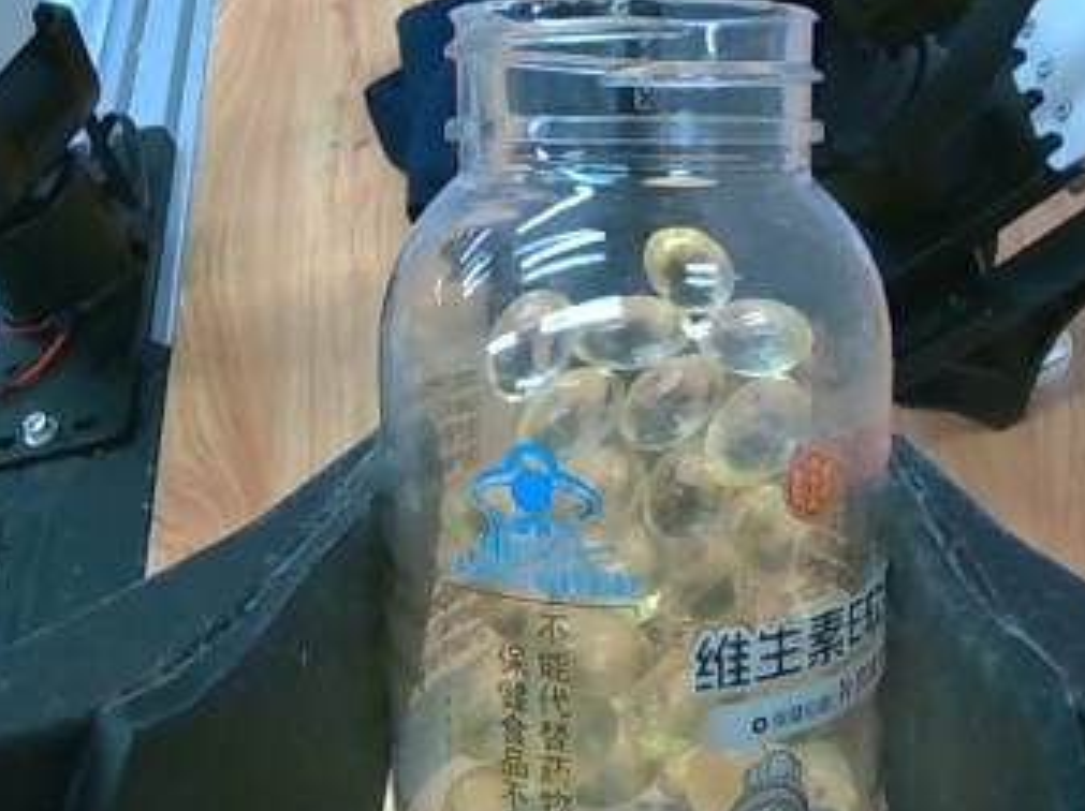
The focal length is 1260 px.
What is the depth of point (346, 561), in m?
0.111
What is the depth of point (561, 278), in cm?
10.4
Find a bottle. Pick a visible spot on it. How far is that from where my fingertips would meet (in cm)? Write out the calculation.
Where the fingertips would meet: pixel (644, 463), depth ~ 14.9 cm
Bottle: pixel (632, 329), depth ~ 10.2 cm
Ahead = object depth - fingertip depth = 10.2 - 14.9 = -4.7 cm
Right of the fingertips ~ 0.1 cm
Down from the fingertips ~ -1.7 cm
Distance = sqrt(ahead**2 + right**2 + down**2) = sqrt((-4.7)**2 + 0.1**2 + (-1.7)**2) = 5.0 cm
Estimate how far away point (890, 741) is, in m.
0.123
